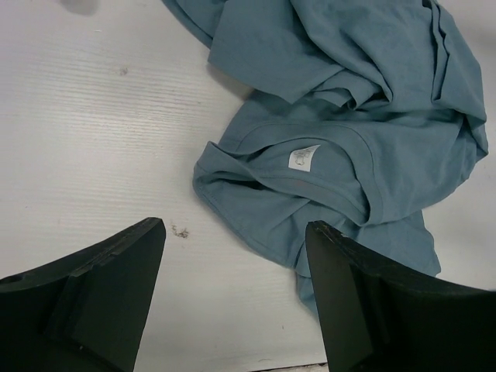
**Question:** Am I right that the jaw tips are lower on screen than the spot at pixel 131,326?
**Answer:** no

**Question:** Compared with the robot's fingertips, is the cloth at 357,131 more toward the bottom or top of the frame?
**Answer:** top

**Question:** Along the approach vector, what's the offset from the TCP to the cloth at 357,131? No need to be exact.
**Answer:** 0.15 m

